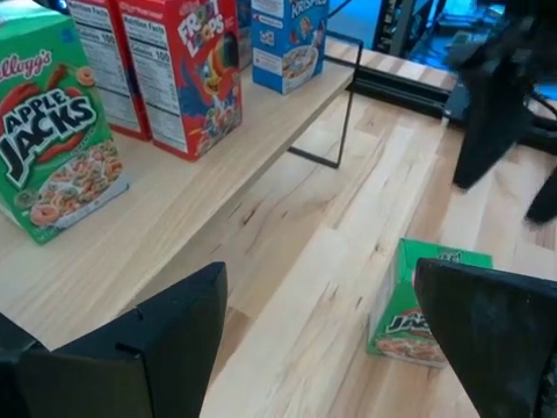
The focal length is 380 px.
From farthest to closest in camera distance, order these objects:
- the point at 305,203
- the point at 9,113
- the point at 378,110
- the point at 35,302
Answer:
the point at 378,110
the point at 305,203
the point at 35,302
the point at 9,113

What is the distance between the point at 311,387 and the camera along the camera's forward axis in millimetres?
331

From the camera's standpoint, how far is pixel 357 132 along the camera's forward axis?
612 millimetres

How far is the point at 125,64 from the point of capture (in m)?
0.272

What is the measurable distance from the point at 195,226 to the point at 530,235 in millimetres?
430

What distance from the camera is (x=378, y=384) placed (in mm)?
334

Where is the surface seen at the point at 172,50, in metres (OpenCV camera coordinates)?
(-0.067, -0.101, 0.240)

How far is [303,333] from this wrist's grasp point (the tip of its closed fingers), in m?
0.278

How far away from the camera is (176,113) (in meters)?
0.274

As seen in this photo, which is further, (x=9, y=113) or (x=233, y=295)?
(x=233, y=295)

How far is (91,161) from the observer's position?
246mm

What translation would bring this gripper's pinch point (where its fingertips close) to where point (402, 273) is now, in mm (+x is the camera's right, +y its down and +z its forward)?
(79, 27, 164)

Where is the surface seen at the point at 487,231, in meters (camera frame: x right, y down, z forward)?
(0.266, 0.029, 0.470)

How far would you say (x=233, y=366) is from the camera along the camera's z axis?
343mm

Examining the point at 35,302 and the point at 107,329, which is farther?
the point at 35,302

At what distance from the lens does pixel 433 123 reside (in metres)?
0.638

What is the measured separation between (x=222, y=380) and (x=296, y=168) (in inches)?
12.14

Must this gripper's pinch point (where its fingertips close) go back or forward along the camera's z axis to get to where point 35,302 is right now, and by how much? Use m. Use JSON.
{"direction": "forward", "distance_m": 0.107}

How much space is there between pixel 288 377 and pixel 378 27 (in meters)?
2.174

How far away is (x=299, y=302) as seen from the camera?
1.286ft

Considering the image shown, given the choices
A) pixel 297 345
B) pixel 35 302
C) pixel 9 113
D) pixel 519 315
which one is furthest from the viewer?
pixel 297 345

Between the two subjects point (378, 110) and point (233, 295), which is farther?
point (378, 110)

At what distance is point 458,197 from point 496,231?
0.218 ft

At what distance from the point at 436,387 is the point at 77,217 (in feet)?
1.082

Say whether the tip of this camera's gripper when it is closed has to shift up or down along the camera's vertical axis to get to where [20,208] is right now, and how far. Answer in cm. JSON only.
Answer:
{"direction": "up", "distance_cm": 2.0}

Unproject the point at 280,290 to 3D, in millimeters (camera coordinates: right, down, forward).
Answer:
(2, 87, 401)

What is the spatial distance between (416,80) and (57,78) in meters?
0.647
